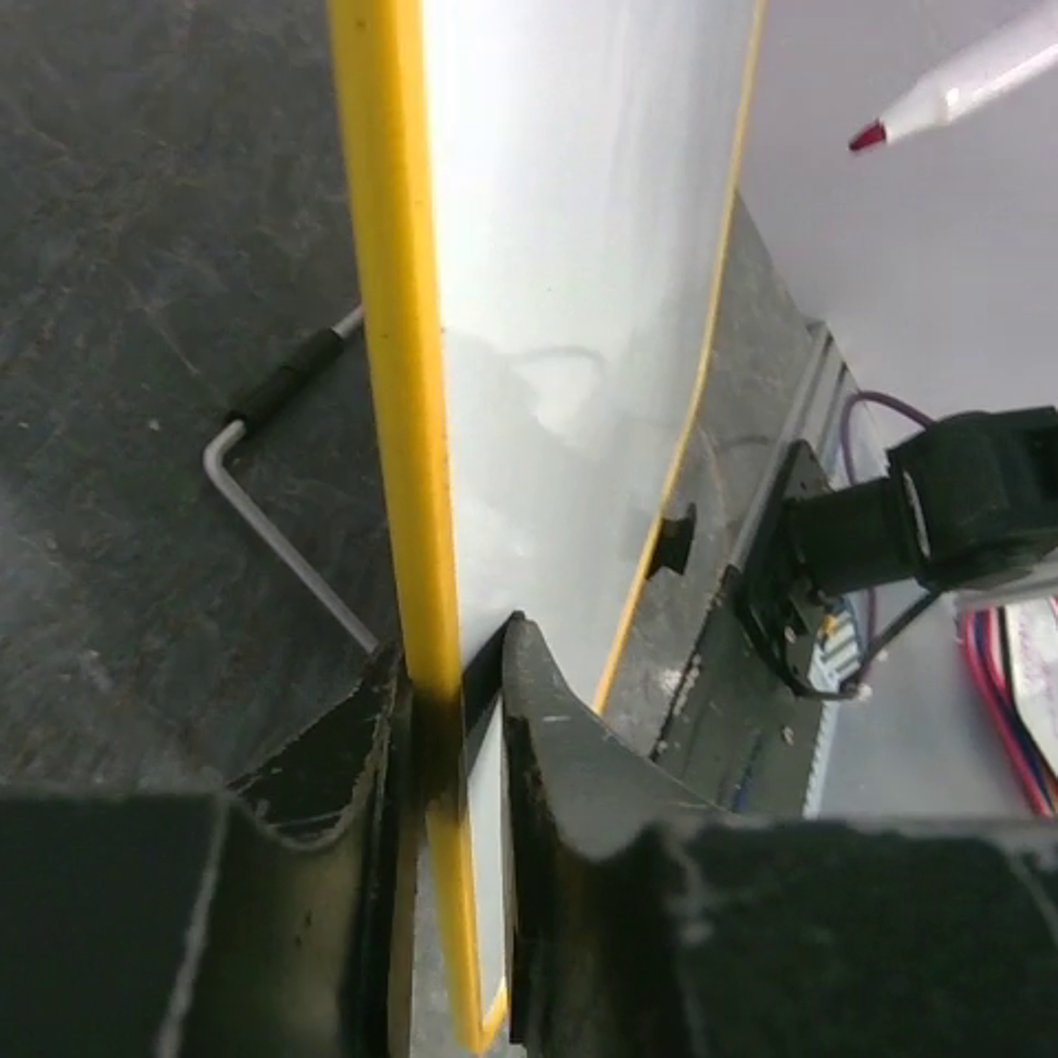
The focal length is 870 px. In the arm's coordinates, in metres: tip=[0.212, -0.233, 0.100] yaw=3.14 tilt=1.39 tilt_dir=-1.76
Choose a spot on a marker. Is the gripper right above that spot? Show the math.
Marker: pixel (955, 98)
Where the gripper would land: (186, 732)
Offset right in the picture ≈ 0.017 m
Offset up in the picture ≈ 0.068 m
Picture right, in the arm's axes = (cos(yaw), sin(yaw)) = (cos(3.14), sin(3.14)) = (-1.000, 0.002)
Picture up, in the arm's axes = (-sin(yaw), cos(yaw)) = (-0.002, -1.000)
Move = offset right × picture right + offset up × picture up = 0.017 × (-1.000, 0.002) + 0.068 × (-0.002, -1.000) = (-0.017, -0.068) m
Goal = tip + move = (0.212, -0.233) + (-0.017, -0.068) = (0.195, -0.301) m
Distance to move = √((-0.017)² + (-0.068)²) = 0.070 m
Lined up (within 0.02 m)? 0.070 ≥ 0.02, so no
